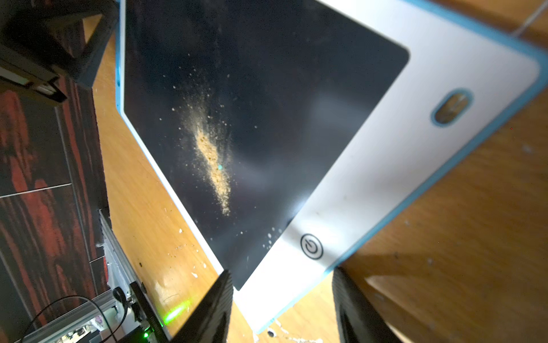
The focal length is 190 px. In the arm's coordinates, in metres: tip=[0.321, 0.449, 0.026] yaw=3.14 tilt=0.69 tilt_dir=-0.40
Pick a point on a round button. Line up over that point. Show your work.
Round button: pixel (311, 244)
Spot straight below the gripper: (294, 261)
Offset right in the image ≈ 0.010 m
Offset up in the image ≈ 0.014 m
Image right, in the arm's axes = (cos(yaw), sin(yaw)) = (cos(3.14), sin(3.14)) = (-1.000, 0.002)
Image up, in the arm's axes = (-sin(yaw), cos(yaw)) = (-0.002, -1.000)
Move = offset right * image right + offset up * image up = 0.010 * (-1.000, 0.002) + 0.014 * (-0.002, -1.000) = (-0.010, -0.014) m
Target = tip + move = (0.321, 0.449) + (-0.010, -0.014) = (0.311, 0.435) m
Distance to move = sqrt((-0.010)^2 + (-0.014)^2) = 0.017 m
Already lined up (within 0.02 m)? 0.017 < 0.02, so yes
